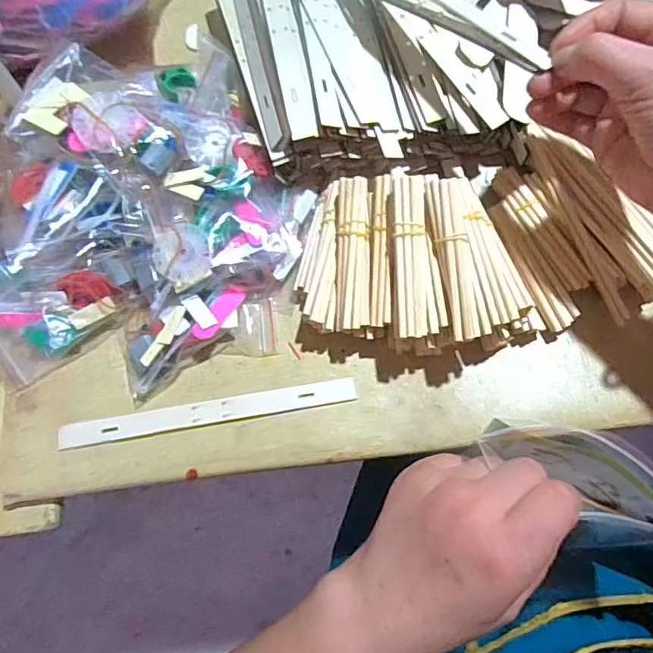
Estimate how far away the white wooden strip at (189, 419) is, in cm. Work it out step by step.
Edge pixels: (58, 439), (356, 387)
True size ~ 20.3 cm
Apparent size = sqrt((356 - 58)**2 + (439 - 387)**2) = 303 px
Focal length ~ 520 px
Depth = focal length * true size / apparent size = 520 * 20.3 / 303 = 34.8 cm
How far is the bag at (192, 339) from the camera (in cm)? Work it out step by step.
Edge pixels: (126, 365), (270, 310)
True size ~ 10.6 cm
Apparent size = sqrt((270 - 126)**2 + (365 - 310)**2) = 154 px
Depth = focal length * true size / apparent size = 520 * 10.6 / 154 = 35.8 cm
